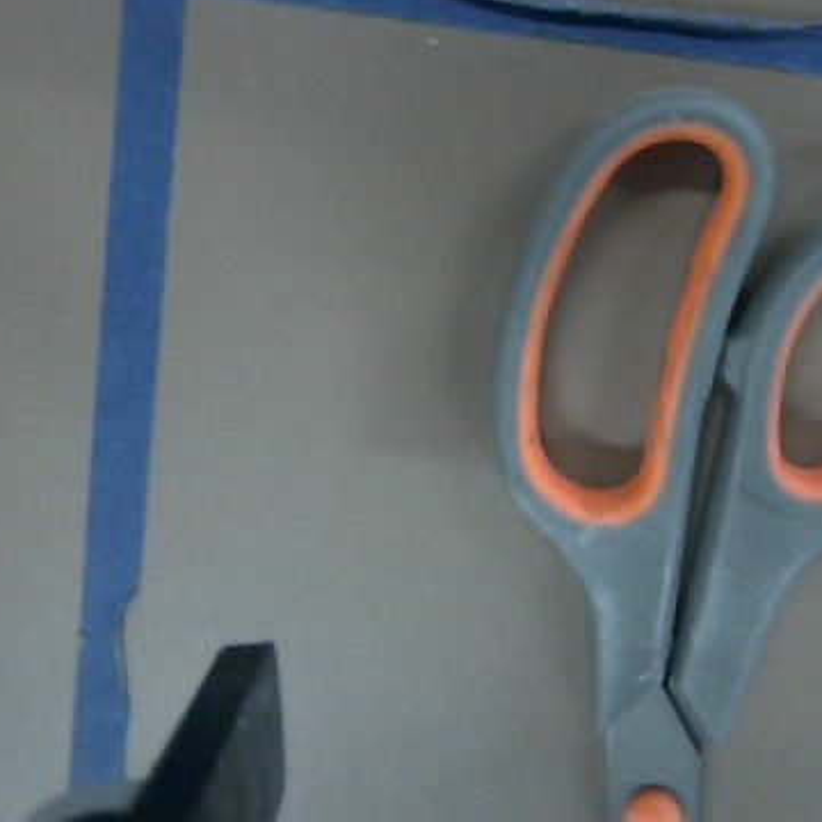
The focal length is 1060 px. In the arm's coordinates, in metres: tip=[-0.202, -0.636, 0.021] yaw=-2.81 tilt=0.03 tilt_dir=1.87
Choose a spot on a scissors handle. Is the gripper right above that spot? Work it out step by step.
Scissors handle: pixel (619, 535)
Spot straight below the gripper: (590, 621)
Gap right in the image: about 0.004 m
Gap up in the image: about 0.015 m
Image right, in the arm's axes = (cos(yaw), sin(yaw)) = (cos(-2.81), sin(-2.81)) = (-0.946, -0.326)
Image up, in the arm's axes = (-sin(yaw), cos(yaw)) = (0.326, -0.946)
Move = gap right * image right + gap up * image up = 0.004 * (-0.946, -0.326) + 0.015 * (0.326, -0.946) = (0.001, -0.015) m
Goal = tip + move = (-0.202, -0.636) + (0.001, -0.015) = (-0.201, -0.651) m
Distance to move = sqrt(0.001^2 + (-0.015)^2) = 0.015 m
Lined up (within 0.02 m)? 0.015 < 0.02, so yes
